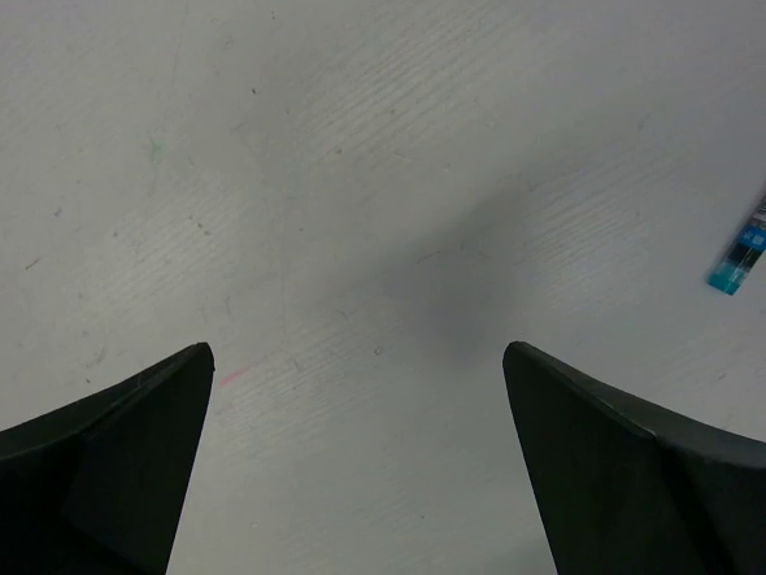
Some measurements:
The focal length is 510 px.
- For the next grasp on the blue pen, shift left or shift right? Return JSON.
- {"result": "right"}
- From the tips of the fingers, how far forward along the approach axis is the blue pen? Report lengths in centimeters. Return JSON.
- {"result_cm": 5.0}
